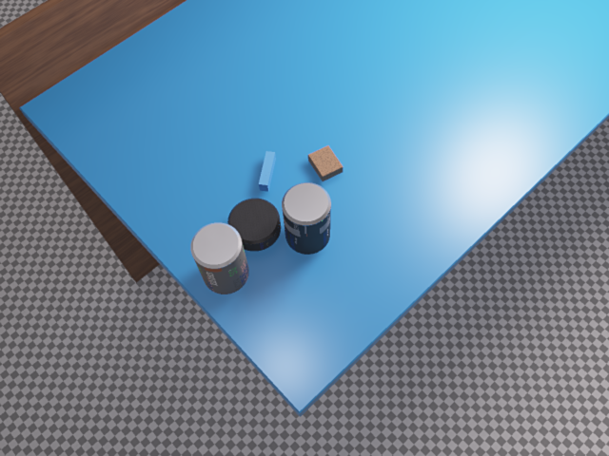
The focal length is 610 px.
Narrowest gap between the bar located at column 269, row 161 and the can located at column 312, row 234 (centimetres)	7.1
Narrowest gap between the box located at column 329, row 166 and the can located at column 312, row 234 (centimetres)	6.9
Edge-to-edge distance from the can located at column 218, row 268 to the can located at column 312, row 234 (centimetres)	7.3
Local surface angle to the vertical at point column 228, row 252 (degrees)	89
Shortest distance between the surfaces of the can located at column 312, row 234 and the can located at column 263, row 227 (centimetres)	0.8
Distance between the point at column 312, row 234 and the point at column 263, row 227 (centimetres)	9.5
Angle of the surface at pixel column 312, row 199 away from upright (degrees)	90
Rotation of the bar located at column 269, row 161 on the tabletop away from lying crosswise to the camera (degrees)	81
